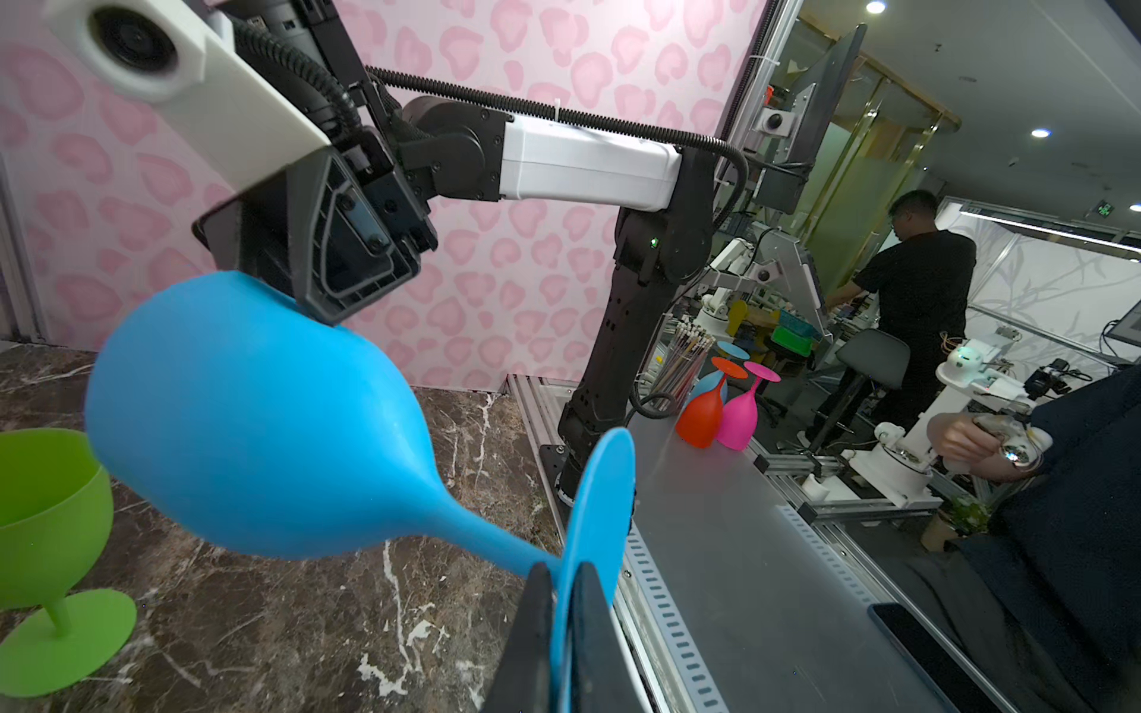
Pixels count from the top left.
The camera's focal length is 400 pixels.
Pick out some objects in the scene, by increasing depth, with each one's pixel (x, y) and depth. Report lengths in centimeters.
- black smartphone: [958, 691]; 54.2 cm
- potted plant: [966, 516]; 84.0 cm
- pink wine glass: [739, 418]; 86.4 cm

